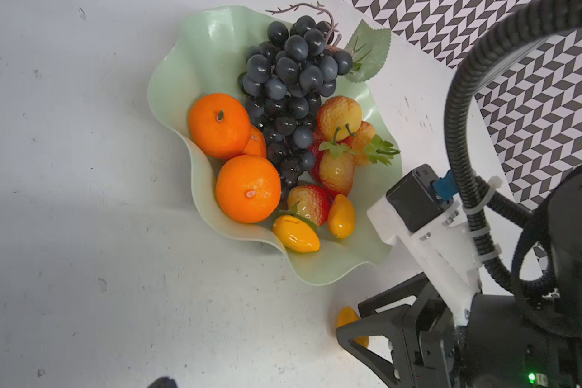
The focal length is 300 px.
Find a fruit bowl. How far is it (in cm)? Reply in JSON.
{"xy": [203, 63], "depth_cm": 23.3}
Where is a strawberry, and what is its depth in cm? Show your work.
Location: (309, 199)
Edges: (290, 191), (328, 212)
Size in pixels = √((328 - 290)² + (212 - 191)²) = 43 px
Physical size ≈ 3.8 cm
Depth = focal length · physical size / size in pixels = 300 · 3.8 / 43 = 26.5 cm
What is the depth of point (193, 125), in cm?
21.3
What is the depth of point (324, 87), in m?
0.255
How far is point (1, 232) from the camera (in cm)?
16.6
